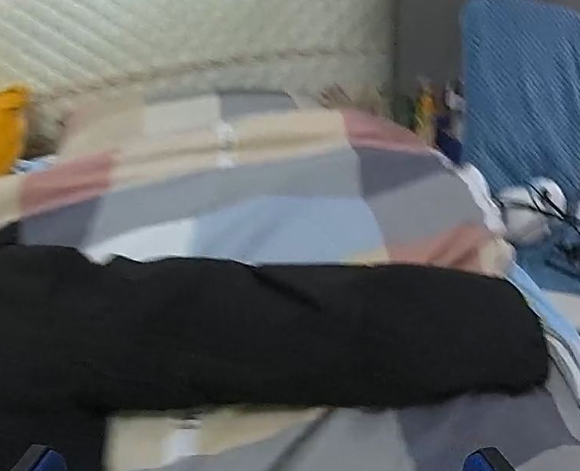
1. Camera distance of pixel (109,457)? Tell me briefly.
Pixel (109,457) sits about 33.0 centimetres away.
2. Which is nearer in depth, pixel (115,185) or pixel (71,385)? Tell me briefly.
Pixel (71,385) is the nearer one.
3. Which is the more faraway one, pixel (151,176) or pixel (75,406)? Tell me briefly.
Pixel (151,176) is the more distant one.
